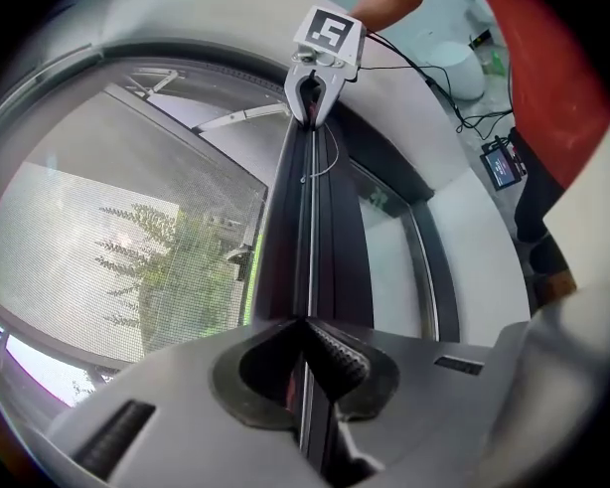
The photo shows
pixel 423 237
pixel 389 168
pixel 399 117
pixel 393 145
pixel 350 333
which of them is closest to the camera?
pixel 350 333

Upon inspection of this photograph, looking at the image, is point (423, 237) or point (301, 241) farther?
point (423, 237)

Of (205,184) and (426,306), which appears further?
(426,306)

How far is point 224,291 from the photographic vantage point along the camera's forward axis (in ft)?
1.273

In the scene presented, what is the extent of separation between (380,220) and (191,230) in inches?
33.33

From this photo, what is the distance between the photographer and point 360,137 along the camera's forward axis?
1.396 feet

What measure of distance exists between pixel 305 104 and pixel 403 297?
766mm

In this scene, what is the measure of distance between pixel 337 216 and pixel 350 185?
0.093m

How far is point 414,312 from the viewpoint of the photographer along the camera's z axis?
53.2 cm

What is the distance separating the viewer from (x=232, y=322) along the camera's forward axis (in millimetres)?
373

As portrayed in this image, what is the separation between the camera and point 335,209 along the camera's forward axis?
17.6 cm

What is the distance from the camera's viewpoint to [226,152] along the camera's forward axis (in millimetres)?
471

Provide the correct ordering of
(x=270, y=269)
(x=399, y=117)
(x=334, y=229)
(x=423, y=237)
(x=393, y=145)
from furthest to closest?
(x=423, y=237) → (x=393, y=145) → (x=399, y=117) → (x=334, y=229) → (x=270, y=269)

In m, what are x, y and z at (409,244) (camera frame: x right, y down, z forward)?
(0.508, 0.006, 0.646)

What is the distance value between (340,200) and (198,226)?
0.414m

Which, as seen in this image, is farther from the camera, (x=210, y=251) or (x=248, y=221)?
(x=248, y=221)

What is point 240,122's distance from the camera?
1.213ft

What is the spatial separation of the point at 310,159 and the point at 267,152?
0.440 m

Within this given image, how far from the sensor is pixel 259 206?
55.0 centimetres

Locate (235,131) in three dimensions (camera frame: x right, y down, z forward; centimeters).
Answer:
(-23.0, -37.5, 40.6)

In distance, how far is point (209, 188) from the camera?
1.401 ft

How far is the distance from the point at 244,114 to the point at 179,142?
0.250 meters

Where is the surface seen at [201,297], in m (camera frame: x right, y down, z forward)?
(-0.277, 0.144, 0.343)
